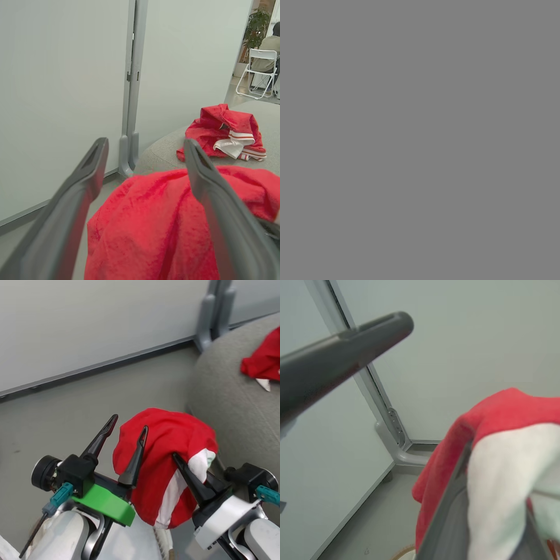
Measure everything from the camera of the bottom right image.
is the camera less than 0.5 m away from the spot at (324, 557)
Answer:
no
Please report the distance between the lens and the spot at (353, 426). [m]
Answer:
0.738 m
Estimate the depth separation of the spot at (357, 530) relative to the spot at (318, 367). [m]
Answer:
0.648 m
In this picture, how far from the camera is the spot at (429, 353)? [m]
Answer:
0.701 m
Check if the spot at (521, 380) is closer to camera than the spot at (366, 433).
Answer:
yes
How far apart are the spot at (324, 557) and the spot at (353, 426) in real space, point to point? [m]
Answer:
0.405 m
Find the real distance, not the image one, between the spot at (521, 380) and the spot at (318, 367). [m]
Answer:
0.591 m
